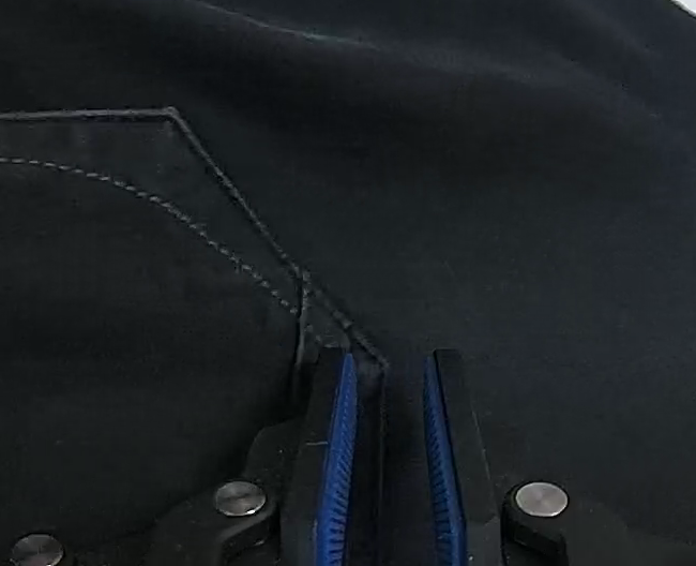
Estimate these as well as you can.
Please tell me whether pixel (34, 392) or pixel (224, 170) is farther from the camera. It would be pixel (224, 170).
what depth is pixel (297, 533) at Close to 7.3 cm.
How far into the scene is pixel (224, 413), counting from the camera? Close to 10.4 cm.
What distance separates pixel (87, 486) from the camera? 9.1 cm from the camera.
